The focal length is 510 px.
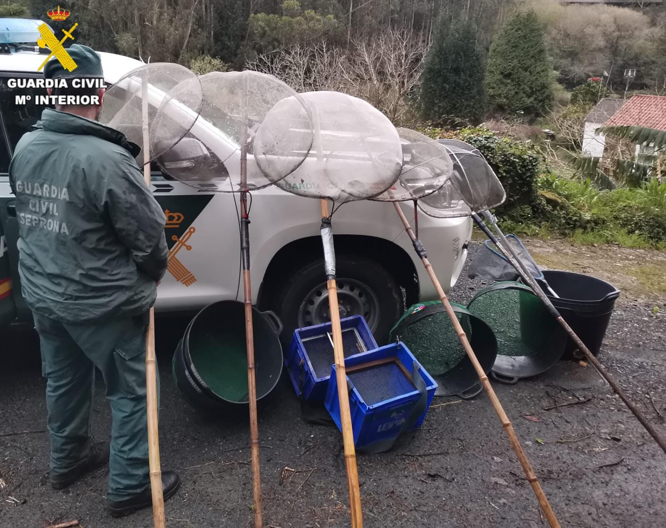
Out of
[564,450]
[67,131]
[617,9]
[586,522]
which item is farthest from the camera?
[617,9]

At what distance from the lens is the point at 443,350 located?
3850 mm

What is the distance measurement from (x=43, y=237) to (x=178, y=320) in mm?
2207

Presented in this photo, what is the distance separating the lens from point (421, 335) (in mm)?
3803

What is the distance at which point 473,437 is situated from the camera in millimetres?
3201

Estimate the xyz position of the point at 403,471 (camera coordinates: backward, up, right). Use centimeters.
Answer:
(-288, -117, 40)

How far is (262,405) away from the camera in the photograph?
11.0 feet

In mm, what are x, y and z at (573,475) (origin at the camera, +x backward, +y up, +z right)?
(-2926, -1213, 1380)

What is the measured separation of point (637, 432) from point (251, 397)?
256cm

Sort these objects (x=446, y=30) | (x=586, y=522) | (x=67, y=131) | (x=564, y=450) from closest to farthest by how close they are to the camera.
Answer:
(x=67, y=131) < (x=586, y=522) < (x=564, y=450) < (x=446, y=30)

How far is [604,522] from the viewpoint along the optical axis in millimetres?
2598

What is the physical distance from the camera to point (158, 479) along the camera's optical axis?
210cm

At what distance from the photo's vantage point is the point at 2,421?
313cm

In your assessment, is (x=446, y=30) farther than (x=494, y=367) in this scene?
Yes

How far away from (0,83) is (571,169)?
507 inches

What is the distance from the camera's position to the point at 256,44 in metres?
23.9

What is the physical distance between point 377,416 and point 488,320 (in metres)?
1.70

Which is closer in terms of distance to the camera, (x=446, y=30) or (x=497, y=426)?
(x=497, y=426)

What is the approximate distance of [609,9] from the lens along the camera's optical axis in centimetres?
4088

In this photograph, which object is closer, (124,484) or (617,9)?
(124,484)

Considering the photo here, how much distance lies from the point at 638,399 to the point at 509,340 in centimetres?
97

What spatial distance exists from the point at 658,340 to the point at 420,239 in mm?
2755

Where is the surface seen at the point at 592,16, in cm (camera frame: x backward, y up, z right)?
(-3966, 1922, 2012)
